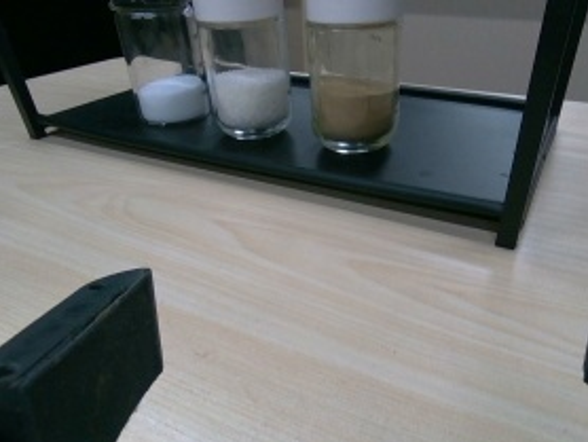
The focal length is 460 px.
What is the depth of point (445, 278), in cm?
21.8
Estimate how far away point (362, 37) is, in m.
0.266
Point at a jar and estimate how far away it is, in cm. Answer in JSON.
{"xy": [354, 32], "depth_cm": 26.4}
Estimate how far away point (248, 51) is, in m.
0.303
